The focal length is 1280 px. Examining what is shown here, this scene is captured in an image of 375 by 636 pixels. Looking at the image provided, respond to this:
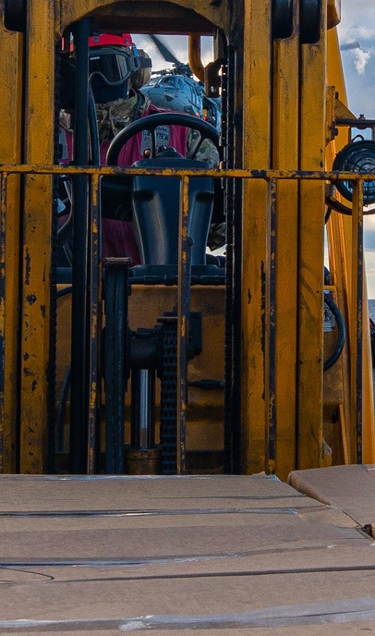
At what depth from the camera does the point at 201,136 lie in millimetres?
5111

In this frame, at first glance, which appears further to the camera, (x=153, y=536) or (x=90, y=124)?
(x=90, y=124)

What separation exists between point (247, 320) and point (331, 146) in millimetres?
1120

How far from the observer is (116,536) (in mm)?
2570

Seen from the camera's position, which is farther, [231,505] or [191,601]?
[231,505]

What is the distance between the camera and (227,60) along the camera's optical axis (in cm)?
441

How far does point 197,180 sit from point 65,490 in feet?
4.89

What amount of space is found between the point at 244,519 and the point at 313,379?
4.42 ft

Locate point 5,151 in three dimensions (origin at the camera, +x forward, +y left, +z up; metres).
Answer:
(4.09, 0.57, 0.51)

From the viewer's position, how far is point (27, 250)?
4038mm

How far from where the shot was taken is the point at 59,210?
4772 millimetres

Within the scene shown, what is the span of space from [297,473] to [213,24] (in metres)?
1.65

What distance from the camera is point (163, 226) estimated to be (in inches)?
170

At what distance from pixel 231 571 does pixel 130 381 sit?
80.9 inches

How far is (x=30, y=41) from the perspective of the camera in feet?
13.4

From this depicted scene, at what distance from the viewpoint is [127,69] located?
5741 mm

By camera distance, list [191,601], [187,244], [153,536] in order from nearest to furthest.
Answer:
[191,601], [153,536], [187,244]

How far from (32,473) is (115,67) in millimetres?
2300

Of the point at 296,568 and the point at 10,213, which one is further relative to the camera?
the point at 10,213

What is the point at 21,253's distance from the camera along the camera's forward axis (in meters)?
4.04

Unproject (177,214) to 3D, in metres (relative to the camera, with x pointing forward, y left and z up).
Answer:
(4.28, 0.03, 0.34)

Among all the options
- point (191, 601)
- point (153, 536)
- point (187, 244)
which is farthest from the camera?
point (187, 244)

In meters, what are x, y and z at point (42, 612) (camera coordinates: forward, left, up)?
(1.93, 0.22, -0.45)
